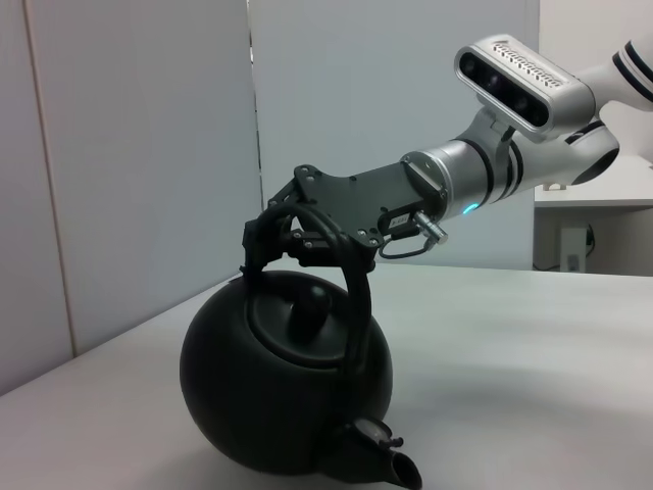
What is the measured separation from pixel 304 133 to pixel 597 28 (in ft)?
5.944

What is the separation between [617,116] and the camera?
2.488 m

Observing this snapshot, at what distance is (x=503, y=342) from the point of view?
59.8cm

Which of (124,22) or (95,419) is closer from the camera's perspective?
(95,419)

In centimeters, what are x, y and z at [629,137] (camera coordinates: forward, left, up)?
(249.4, -122.9, 43.8)

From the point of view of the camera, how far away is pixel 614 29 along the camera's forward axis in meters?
2.258

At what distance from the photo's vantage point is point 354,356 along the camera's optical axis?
32.9 cm

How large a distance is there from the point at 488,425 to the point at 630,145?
2.395 meters

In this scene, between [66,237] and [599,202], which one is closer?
[66,237]

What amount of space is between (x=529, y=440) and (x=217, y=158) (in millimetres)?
568

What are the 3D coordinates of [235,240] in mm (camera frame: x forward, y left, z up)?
(902, 123, 10)

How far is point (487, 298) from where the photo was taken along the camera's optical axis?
2.400ft

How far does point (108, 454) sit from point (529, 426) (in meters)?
0.298

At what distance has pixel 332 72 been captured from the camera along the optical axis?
89.0 cm

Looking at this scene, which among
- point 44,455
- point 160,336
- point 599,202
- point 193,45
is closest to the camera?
point 44,455

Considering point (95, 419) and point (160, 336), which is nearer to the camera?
point (95, 419)

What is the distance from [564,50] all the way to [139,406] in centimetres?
227.9

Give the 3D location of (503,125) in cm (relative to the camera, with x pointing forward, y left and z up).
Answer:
(42.6, -12.5, 8.4)

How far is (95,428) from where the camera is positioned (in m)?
0.481

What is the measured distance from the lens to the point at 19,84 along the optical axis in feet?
1.829

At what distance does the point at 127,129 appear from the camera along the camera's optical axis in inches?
27.00

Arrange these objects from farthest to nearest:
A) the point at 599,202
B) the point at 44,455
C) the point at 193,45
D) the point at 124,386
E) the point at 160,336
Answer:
1. the point at 599,202
2. the point at 193,45
3. the point at 160,336
4. the point at 124,386
5. the point at 44,455

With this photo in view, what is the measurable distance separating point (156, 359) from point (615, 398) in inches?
15.94
